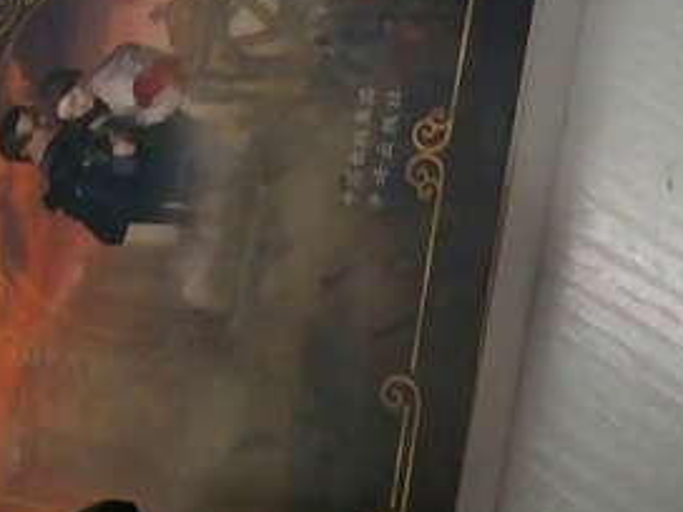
[INFO] 3D distance between the spot at pixel 659,64 and the spot at pixel 523,194: 1.3 in
[INFO] the spot at pixel 523,194 distance to camera: 6.0 in
[INFO] the spot at pixel 659,64 distance from viewpoint: 6.4 in
